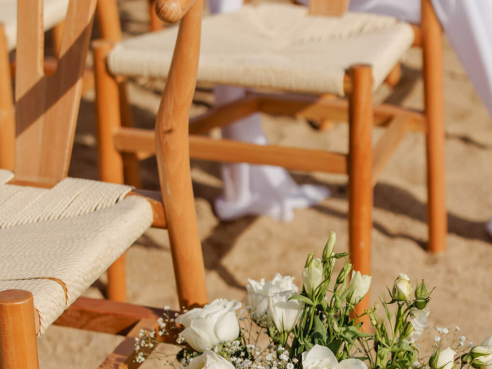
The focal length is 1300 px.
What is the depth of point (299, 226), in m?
2.570
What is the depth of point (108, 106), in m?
2.119
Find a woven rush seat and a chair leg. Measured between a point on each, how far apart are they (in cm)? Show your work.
Woven rush seat: at (275, 48), depth ≈ 215.3 cm
Chair leg: at (433, 123), depth ≈ 232.6 cm
Difference across the image ≈ 28.9 cm
Depth difference = 232.6 − 215.3 = 17.3 cm
Total distance = √(difference across the image² + depth difference²) = √(28.9² + 17.3²) = 33.7 cm
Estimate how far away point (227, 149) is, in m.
2.154
